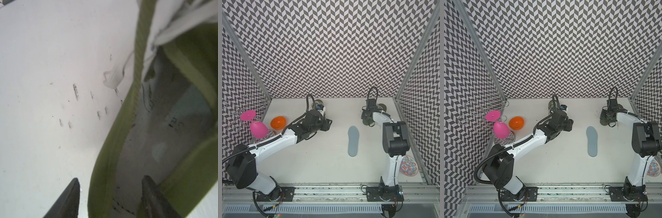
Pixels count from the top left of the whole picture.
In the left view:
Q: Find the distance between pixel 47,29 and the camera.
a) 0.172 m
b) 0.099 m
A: a) 0.172 m
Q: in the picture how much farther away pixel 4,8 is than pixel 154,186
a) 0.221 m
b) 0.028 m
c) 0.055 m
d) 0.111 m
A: d) 0.111 m
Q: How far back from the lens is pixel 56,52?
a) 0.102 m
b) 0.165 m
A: b) 0.165 m
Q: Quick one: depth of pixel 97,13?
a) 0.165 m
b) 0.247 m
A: a) 0.165 m
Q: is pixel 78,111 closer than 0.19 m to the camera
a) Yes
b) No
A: a) Yes
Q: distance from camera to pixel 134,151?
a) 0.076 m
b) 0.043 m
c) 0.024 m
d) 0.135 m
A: d) 0.135 m
